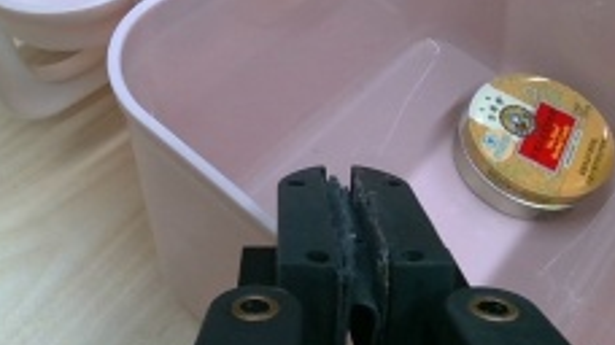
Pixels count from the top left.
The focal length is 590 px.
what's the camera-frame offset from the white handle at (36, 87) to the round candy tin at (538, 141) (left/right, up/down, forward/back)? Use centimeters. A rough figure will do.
right 22 cm, down 2 cm and forward 3 cm

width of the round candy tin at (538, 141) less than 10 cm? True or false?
true

